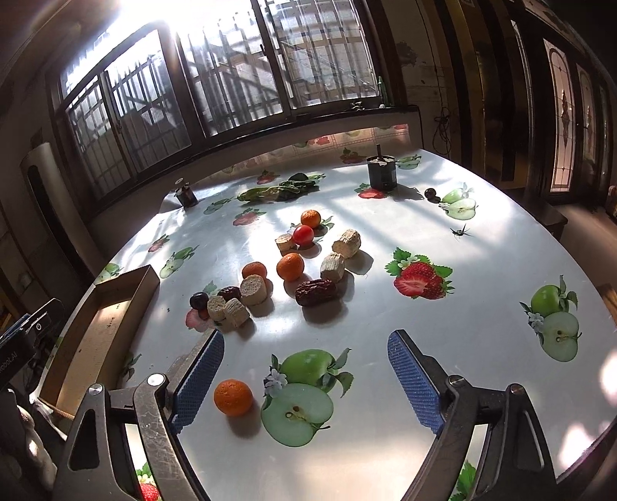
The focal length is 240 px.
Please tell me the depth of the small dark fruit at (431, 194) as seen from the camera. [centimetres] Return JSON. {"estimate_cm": 36.4}
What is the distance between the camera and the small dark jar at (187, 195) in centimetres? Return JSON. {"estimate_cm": 70.6}
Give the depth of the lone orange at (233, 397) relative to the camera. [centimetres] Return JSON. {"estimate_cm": 16.4}
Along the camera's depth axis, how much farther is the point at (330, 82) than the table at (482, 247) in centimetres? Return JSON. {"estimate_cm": 85.1}
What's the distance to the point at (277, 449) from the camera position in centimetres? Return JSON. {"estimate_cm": 14.1}
